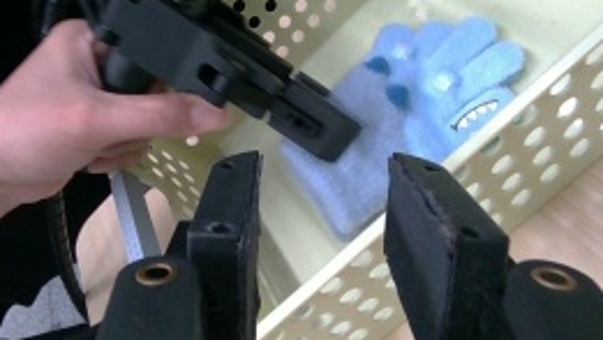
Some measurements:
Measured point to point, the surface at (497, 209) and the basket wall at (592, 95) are 54 mm apart.
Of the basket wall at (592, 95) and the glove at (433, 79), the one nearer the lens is the basket wall.
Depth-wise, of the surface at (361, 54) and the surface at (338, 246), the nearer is the surface at (338, 246).
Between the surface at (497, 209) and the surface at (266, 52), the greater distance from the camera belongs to the surface at (266, 52).
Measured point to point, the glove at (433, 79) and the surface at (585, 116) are 83 mm apart.
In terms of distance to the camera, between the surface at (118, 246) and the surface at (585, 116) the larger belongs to the surface at (118, 246).
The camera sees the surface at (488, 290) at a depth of 74 mm.
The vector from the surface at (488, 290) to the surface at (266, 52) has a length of 205 mm.
